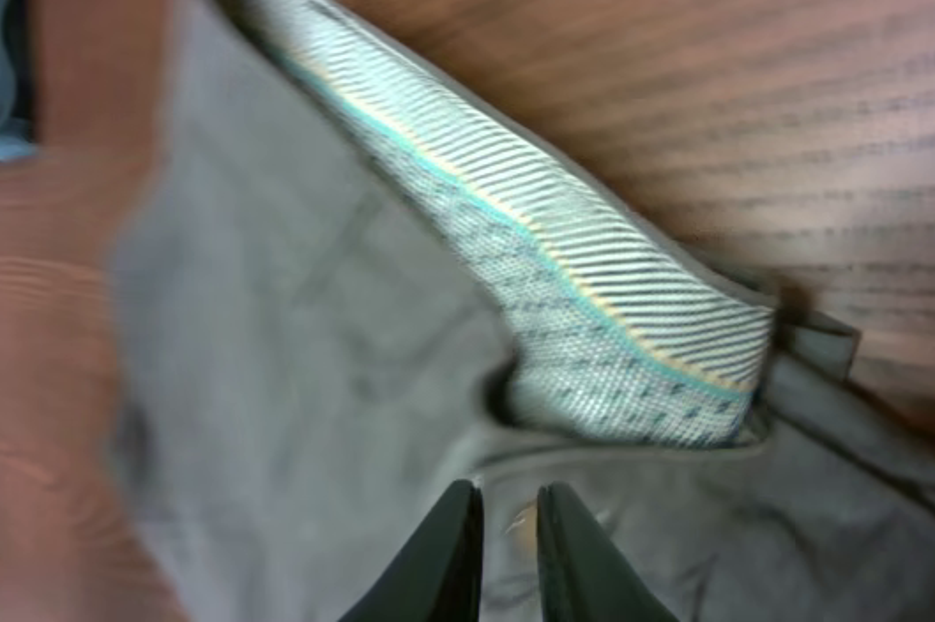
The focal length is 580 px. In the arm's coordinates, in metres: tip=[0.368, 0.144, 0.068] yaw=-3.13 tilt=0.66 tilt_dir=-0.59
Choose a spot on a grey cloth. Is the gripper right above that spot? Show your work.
Grey cloth: at (817, 536)
Where the gripper would land: (643, 419)
Error right in the image ≈ 0.042 m
Error up in the image ≈ -0.021 m
Image right, in the arm's axes = (cos(yaw), sin(yaw)) = (cos(-3.13), sin(-3.13)) = (-1.000, -0.012)
Image up, in the arm's axes = (-sin(yaw), cos(yaw)) = (0.012, -1.000)
Move = error right × image right + error up × image up = 0.042 × (-1.000, -0.012) + (-0.021) × (0.012, -1.000) = (-0.042, 0.020) m
Target = tip + move = (0.368, 0.144) + (-0.042, 0.020) = (0.326, 0.164) m
Distance to move = √((-0.042)² + 0.020²) = 0.047 m
Lined up (within 0.02 m)? 0.047 ≥ 0.02, so no
